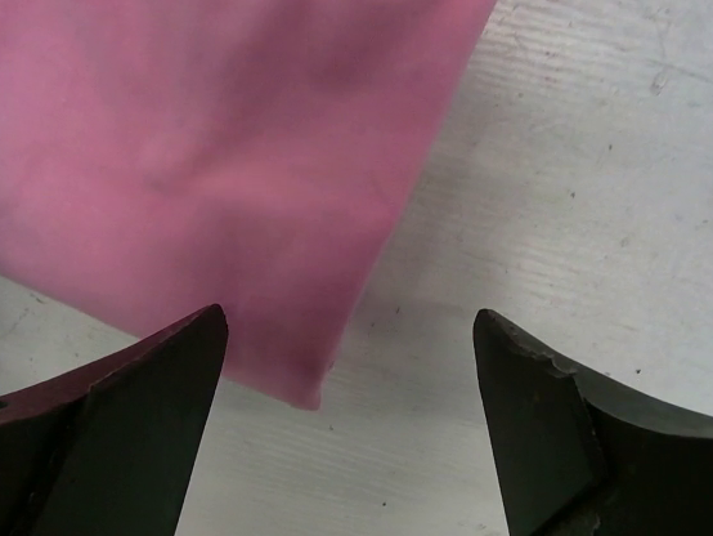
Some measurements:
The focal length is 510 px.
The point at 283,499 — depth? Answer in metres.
It's about 0.22 metres away.
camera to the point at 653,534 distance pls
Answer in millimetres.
Close to 62 millimetres.
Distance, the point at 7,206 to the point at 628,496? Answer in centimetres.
Just about 20 centimetres.
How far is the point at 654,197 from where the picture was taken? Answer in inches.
It's roughly 6 inches from the lens.
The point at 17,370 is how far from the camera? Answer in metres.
Close to 0.21 metres.
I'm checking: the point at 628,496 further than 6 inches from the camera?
No.
